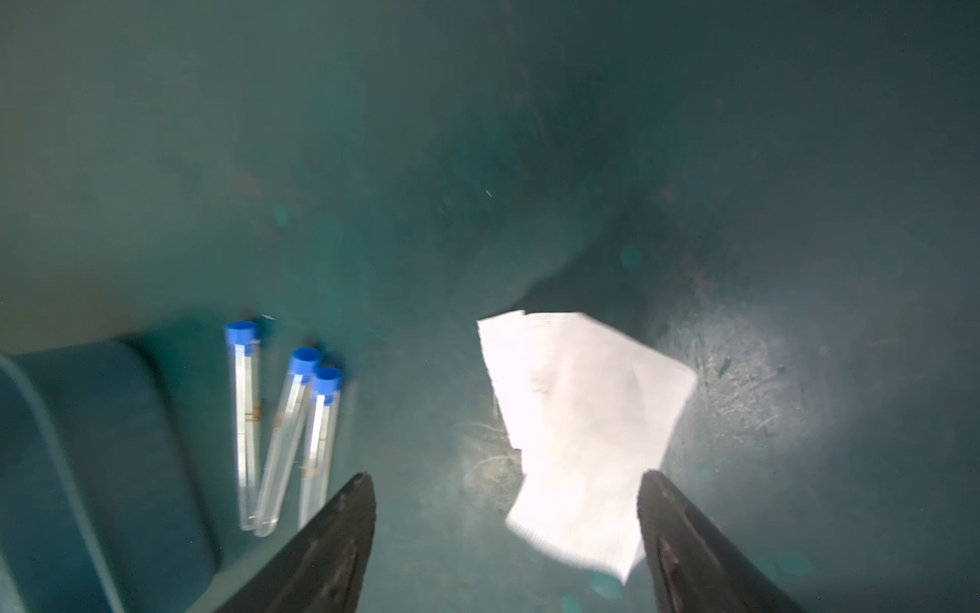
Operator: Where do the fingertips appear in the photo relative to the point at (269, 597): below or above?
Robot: above
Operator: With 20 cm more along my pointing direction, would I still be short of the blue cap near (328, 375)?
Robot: no
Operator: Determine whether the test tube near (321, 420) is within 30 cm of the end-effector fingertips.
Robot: yes
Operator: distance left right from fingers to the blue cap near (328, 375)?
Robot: left: 11.3 cm
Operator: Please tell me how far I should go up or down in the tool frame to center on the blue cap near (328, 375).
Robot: down: 5.3 cm
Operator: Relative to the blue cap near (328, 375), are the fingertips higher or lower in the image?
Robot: lower
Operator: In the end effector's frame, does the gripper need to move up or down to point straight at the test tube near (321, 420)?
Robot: down
